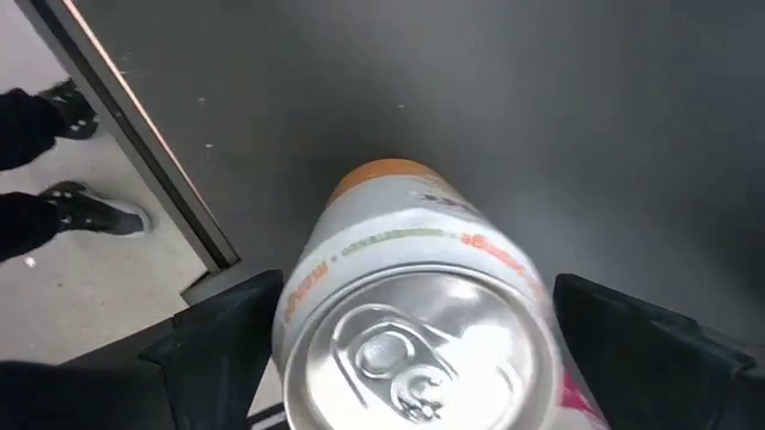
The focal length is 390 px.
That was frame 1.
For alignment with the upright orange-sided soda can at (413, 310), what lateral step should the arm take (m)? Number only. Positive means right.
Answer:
-0.004
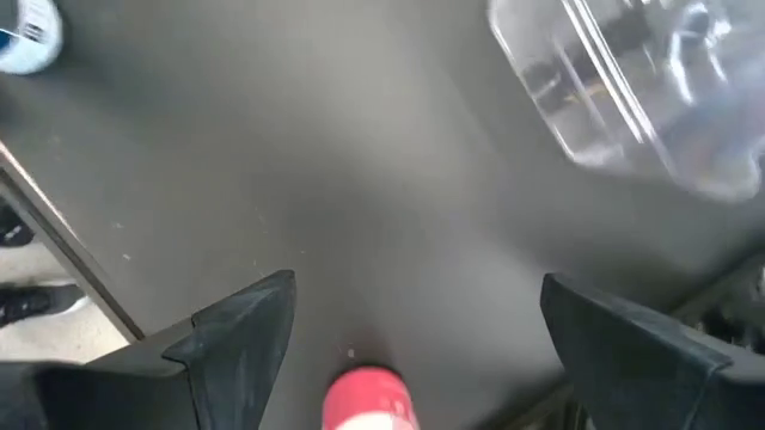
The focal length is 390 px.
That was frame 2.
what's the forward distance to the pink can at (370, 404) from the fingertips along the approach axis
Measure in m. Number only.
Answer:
0.101
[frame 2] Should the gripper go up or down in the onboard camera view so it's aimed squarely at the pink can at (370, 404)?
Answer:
down
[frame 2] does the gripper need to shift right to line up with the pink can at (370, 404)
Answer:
No
